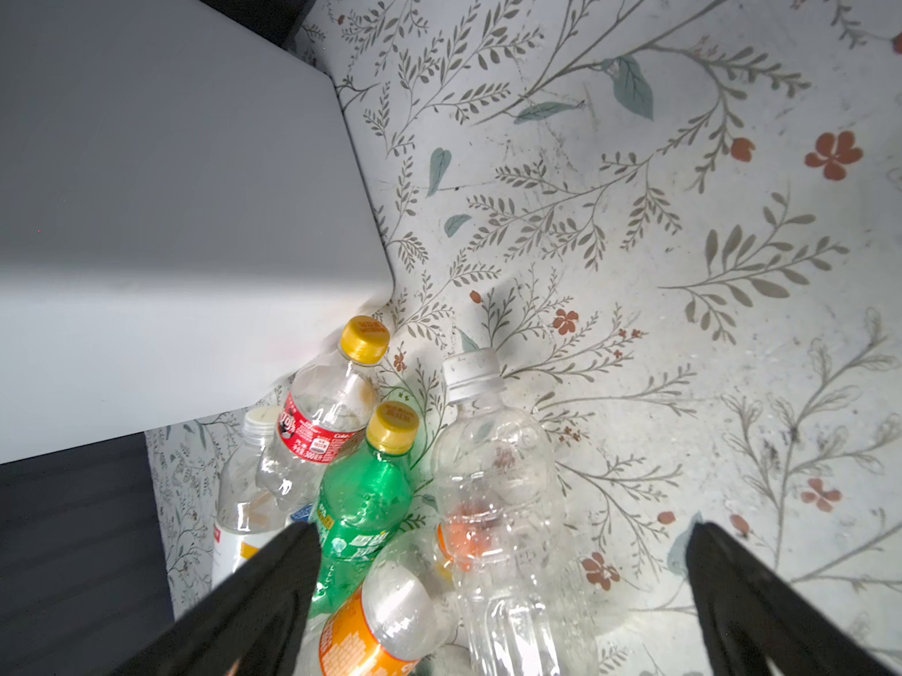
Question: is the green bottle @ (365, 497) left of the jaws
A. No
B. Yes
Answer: B. Yes

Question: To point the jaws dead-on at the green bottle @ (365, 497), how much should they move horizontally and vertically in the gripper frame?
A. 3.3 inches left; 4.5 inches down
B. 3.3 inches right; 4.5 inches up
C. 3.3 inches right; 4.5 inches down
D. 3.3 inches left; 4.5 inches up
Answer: A. 3.3 inches left; 4.5 inches down

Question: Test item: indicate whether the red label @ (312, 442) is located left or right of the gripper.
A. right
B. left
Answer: B. left

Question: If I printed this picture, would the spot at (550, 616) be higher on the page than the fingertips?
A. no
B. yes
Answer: A. no

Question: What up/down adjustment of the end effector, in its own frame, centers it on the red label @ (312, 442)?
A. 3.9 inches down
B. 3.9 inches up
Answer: A. 3.9 inches down

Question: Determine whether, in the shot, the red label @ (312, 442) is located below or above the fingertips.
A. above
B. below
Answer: A. above

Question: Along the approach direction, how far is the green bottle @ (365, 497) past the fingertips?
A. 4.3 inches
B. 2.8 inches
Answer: A. 4.3 inches

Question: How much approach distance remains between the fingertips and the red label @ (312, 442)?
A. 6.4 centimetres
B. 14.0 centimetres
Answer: B. 14.0 centimetres

